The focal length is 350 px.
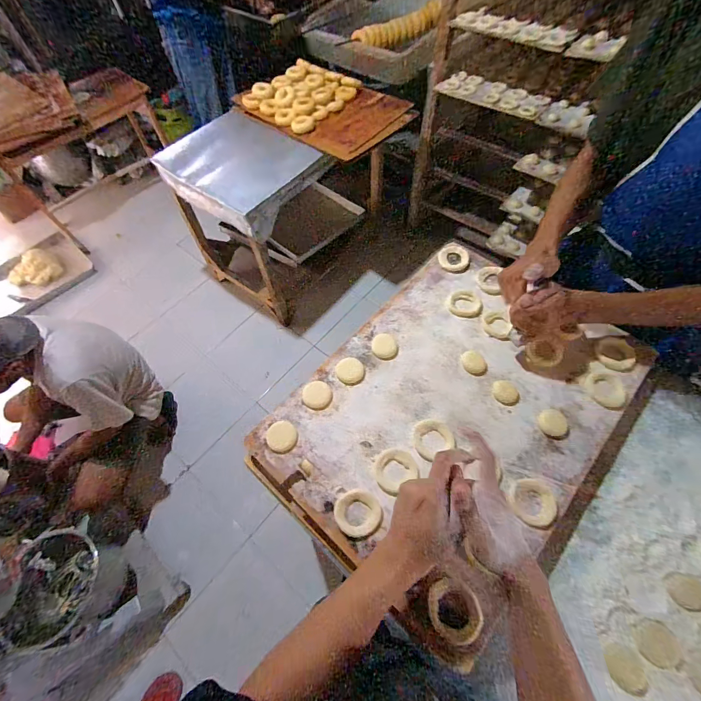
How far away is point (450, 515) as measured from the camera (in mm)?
367

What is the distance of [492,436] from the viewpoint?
55.9 cm

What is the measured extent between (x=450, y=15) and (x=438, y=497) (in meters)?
1.676

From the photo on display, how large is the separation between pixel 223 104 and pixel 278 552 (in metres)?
2.371

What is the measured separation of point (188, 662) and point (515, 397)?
1.531 metres

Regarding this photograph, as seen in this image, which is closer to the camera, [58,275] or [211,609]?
[211,609]

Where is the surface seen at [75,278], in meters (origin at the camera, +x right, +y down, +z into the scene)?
(-1.738, -0.452, 2.116)

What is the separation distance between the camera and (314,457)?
54.9 cm

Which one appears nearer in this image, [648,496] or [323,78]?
[648,496]

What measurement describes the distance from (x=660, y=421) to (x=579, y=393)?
149 millimetres

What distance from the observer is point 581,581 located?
1.624ft

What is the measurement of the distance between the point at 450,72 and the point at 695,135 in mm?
1295

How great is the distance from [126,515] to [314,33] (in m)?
2.589

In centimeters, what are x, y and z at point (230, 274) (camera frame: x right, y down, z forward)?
(-68.1, -42.1, 192.5)

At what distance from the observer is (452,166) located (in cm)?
177.6

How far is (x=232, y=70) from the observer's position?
6.316 feet

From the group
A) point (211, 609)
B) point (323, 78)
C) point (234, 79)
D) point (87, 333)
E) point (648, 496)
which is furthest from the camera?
point (234, 79)

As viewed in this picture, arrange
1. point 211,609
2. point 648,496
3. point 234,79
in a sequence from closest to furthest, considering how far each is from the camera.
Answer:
point 648,496, point 211,609, point 234,79

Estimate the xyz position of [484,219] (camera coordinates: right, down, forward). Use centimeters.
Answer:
(69.0, -67.5, 183.8)

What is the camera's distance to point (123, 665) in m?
1.127

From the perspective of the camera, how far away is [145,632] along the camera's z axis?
3.857 ft

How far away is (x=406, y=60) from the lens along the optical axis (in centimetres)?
167.7

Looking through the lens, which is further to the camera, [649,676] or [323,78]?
[323,78]
